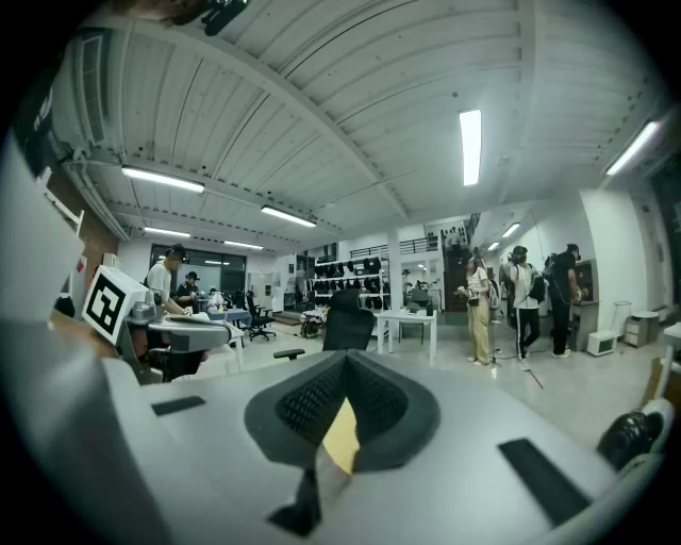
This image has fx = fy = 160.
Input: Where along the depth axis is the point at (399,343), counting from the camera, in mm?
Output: I'd estimate 3029 mm.
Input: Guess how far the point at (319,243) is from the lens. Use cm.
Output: The depth is 498.1 cm.
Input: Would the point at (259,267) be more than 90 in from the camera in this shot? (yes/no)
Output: Yes.
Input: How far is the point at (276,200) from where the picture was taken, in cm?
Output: The depth is 293.1 cm.
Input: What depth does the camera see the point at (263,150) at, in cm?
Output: Somewhere near 168.6 cm.
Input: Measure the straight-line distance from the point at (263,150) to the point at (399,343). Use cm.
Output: Just about 401.0 cm.
